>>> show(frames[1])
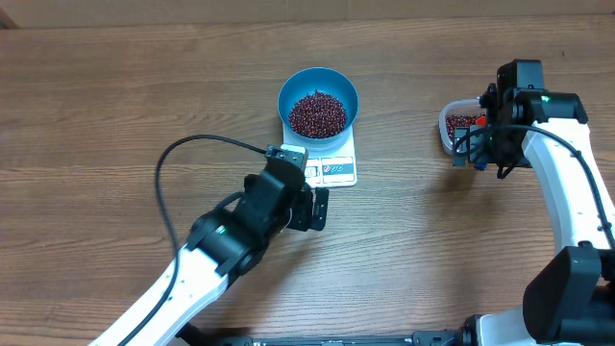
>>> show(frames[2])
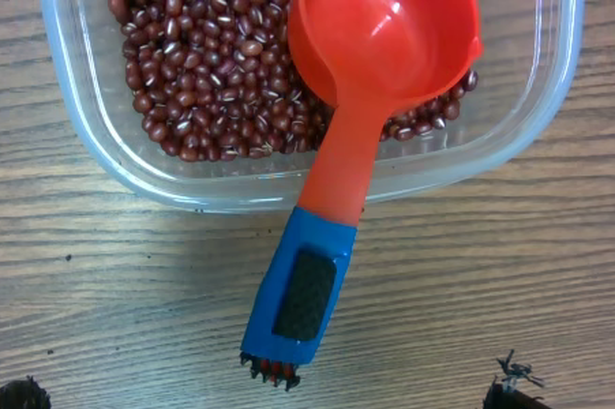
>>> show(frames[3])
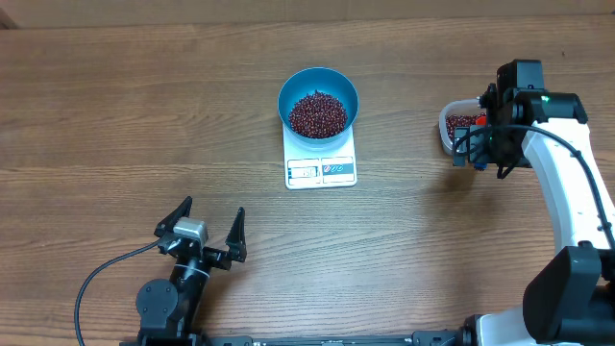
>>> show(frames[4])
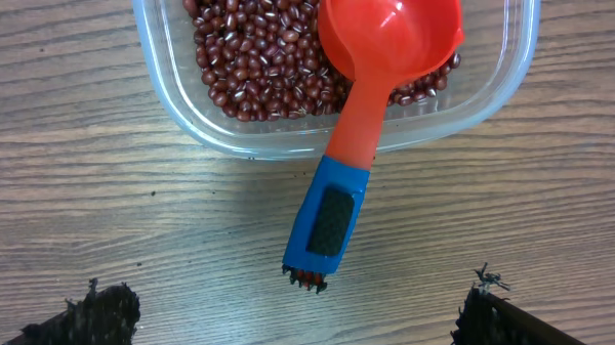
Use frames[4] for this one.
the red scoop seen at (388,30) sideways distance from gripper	0.036 m to the right
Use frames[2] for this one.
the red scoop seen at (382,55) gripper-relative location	0.036 m to the right, 0.067 m up, 0.082 m forward
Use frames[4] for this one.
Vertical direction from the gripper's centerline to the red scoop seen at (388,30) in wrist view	up
